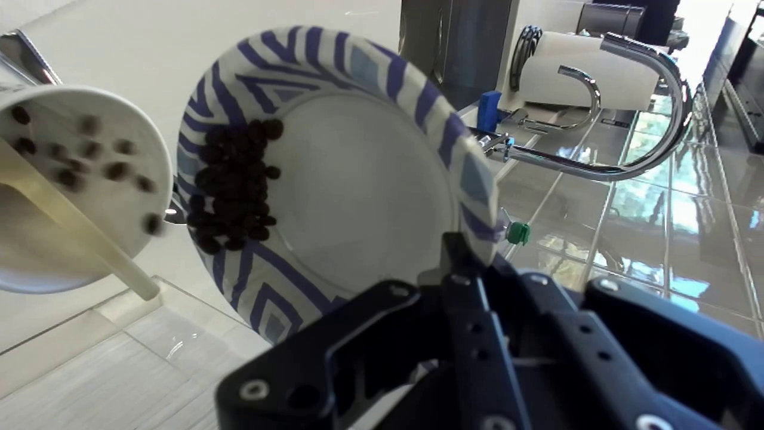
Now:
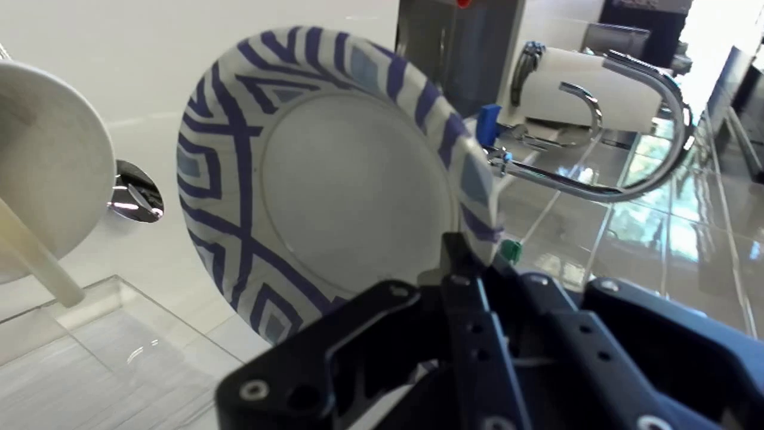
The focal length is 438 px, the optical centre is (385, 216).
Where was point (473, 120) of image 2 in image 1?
[474, 108]
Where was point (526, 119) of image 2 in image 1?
[526, 104]
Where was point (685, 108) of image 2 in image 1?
[683, 86]
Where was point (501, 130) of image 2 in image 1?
[502, 116]
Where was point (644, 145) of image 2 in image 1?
[642, 122]
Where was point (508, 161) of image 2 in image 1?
[510, 146]
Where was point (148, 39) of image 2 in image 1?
[177, 52]
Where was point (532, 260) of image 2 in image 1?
[537, 240]
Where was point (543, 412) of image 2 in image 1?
on the gripper
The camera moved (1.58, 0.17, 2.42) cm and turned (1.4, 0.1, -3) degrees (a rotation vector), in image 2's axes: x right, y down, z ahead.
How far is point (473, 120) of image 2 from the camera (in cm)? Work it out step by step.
Match in image 1: (474, 108)
Lens distortion: small
Corrected for the turn = (474, 108) rotated by (-1.4, -0.1, 3) degrees = (478, 124)
Shift in x = 478 - 473 = 5 px, too small to triangulate
Depth ≈ 93.7 cm
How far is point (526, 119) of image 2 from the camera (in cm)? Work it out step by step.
Match in image 1: (526, 104)
Lens distortion: small
Corrected for the turn = (526, 104) rotated by (-1.4, -0.1, 3) degrees = (530, 123)
Shift in x = 530 - 526 = 4 px, too small to triangulate
Depth ≈ 110.9 cm
